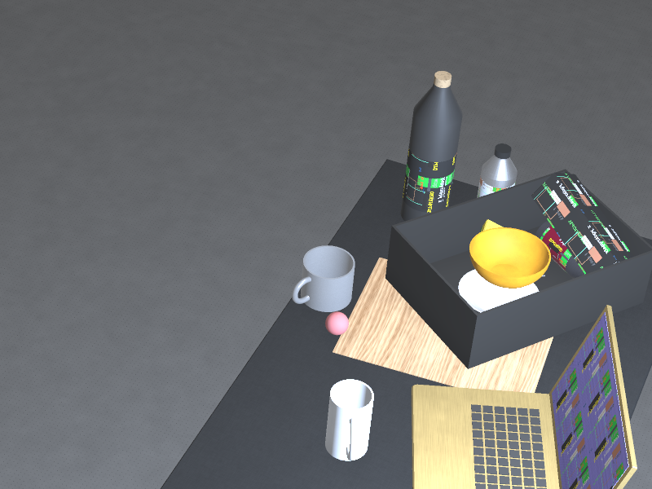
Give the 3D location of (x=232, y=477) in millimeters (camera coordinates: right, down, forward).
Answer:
(-143, 359, 2461)

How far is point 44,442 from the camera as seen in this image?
3.684 meters

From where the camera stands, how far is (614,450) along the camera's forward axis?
2317mm

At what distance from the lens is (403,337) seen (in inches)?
107.54

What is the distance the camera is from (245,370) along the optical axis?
104.14 inches

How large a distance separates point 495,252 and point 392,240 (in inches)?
7.11

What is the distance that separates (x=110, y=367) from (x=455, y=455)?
1.555m

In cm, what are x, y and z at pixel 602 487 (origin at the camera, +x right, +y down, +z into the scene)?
(40.1, 35.2, 231.9)

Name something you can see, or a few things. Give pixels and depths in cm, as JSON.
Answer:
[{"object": "box", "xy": [579, 222], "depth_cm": 278.6}, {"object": "bottle", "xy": [432, 150], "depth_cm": 285.3}]

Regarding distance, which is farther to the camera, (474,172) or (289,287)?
(474,172)

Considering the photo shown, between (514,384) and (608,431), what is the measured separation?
32.3 cm

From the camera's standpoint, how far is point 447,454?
251.4 cm

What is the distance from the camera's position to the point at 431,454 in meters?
2.512

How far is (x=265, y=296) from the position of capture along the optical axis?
4.130 metres

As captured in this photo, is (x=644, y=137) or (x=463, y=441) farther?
(x=644, y=137)

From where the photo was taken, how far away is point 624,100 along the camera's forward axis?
4.951 m

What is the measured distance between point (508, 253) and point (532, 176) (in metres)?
1.852

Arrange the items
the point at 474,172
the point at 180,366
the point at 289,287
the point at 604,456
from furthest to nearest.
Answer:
the point at 474,172
the point at 289,287
the point at 180,366
the point at 604,456
